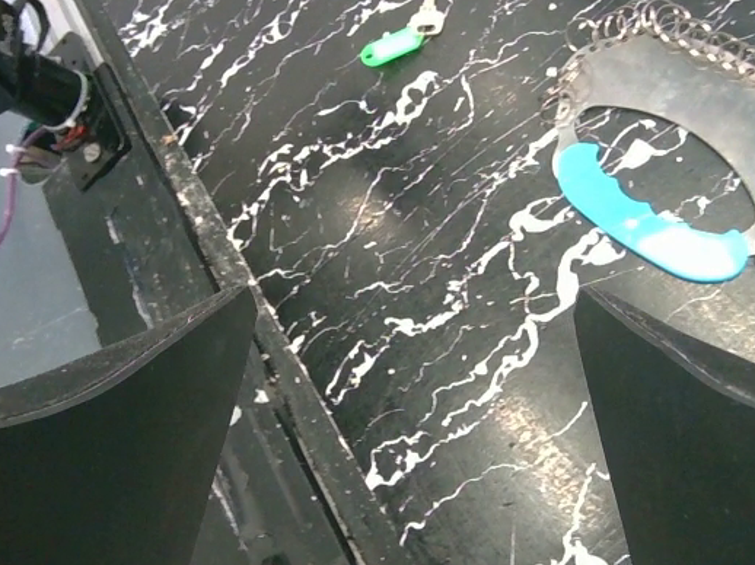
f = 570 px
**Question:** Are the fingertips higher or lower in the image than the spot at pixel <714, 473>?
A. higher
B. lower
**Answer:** A.

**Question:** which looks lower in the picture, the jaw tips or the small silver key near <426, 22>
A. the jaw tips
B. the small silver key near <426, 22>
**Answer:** A.

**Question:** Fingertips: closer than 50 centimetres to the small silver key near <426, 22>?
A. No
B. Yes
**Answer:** B.

